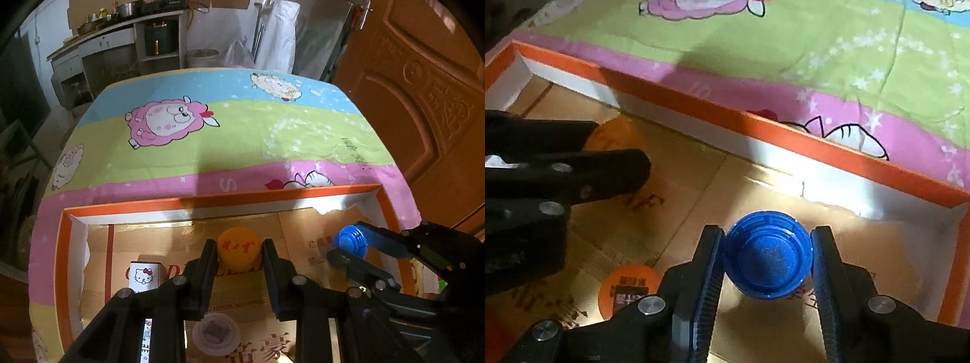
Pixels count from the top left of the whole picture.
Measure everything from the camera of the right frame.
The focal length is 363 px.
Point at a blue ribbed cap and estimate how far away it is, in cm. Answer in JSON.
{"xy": [767, 259], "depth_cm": 11.8}
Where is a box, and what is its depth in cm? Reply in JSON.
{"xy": [833, 150], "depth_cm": 14.0}
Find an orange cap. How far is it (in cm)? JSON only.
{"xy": [613, 133], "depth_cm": 15.1}
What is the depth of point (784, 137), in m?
0.147
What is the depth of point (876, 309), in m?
0.072
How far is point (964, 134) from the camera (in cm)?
18.1
